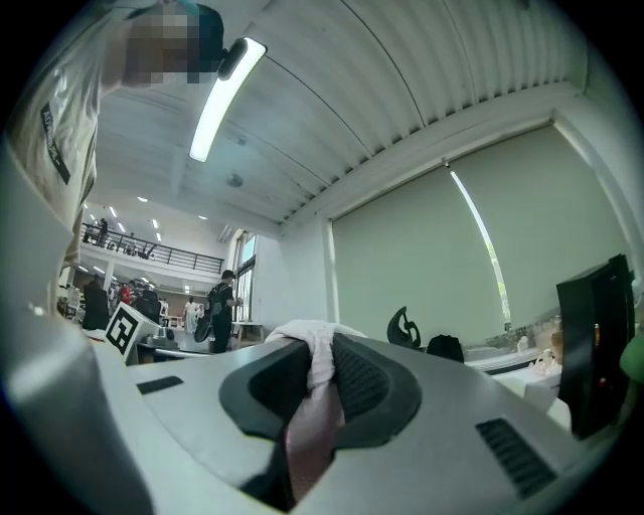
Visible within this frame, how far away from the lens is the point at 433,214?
137.5 centimetres

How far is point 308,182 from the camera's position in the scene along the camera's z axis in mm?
2090

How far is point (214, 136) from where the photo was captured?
3.113 ft

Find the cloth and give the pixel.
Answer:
[307,426]

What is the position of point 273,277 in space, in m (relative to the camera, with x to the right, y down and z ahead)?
(-1.038, 0.381, 2.980)

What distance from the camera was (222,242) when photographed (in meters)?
7.33

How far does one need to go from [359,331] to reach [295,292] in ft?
3.83

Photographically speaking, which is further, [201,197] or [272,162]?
[201,197]

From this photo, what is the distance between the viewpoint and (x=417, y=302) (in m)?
1.34

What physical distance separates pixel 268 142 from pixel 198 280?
7.65 metres

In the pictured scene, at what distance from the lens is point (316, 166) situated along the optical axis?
1.83 m

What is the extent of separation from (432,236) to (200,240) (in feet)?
29.76

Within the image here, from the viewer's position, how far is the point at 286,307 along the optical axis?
246.0cm

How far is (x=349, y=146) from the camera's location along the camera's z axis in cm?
156.1

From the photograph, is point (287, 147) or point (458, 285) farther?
point (287, 147)

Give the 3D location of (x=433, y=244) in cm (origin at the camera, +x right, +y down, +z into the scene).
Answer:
(109.4, -13.5, 133.8)

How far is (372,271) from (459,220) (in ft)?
3.54

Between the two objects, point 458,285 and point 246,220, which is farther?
point 246,220
